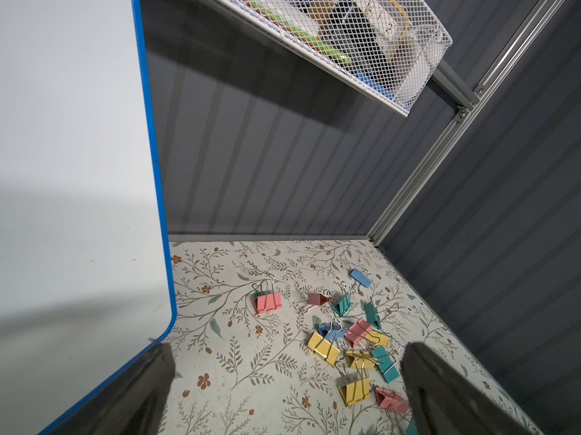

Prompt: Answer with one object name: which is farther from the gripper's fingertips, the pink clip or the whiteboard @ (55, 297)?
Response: pink clip

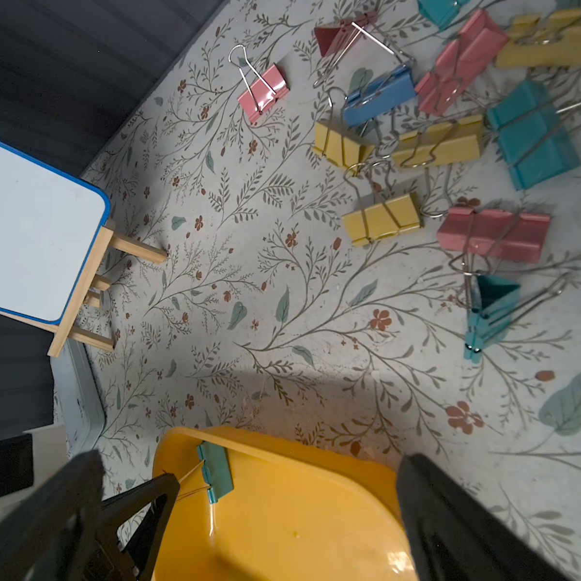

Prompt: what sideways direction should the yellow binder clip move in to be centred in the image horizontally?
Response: left

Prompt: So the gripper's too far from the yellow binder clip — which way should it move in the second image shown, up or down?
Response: up

